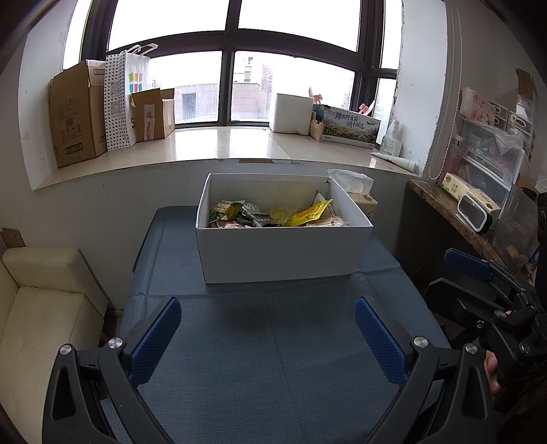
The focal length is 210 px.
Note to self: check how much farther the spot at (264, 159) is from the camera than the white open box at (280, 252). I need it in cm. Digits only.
19.2
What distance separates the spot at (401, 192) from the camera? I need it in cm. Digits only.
67.3
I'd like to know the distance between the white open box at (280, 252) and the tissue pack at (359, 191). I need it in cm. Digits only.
32.5
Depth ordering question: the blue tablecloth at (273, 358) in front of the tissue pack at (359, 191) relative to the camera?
yes
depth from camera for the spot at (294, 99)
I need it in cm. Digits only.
73.5
